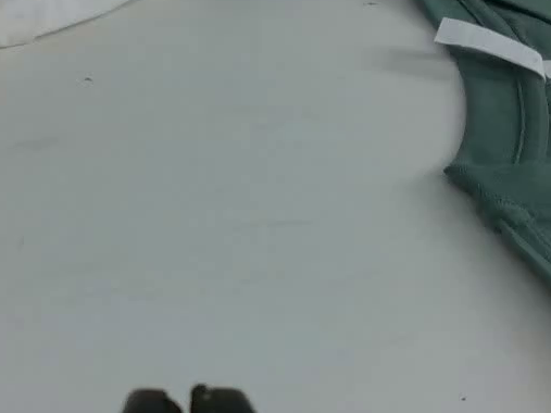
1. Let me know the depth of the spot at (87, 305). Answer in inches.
It's roughly 12 inches from the lens.
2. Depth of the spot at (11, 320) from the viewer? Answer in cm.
The depth is 31 centimetres.
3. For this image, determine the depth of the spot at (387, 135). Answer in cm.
39 centimetres or so.
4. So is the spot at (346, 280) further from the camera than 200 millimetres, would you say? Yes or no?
yes
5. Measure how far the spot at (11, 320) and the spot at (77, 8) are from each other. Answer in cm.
Roughly 19 centimetres.
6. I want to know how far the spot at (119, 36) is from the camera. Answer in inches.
Maybe 17 inches.
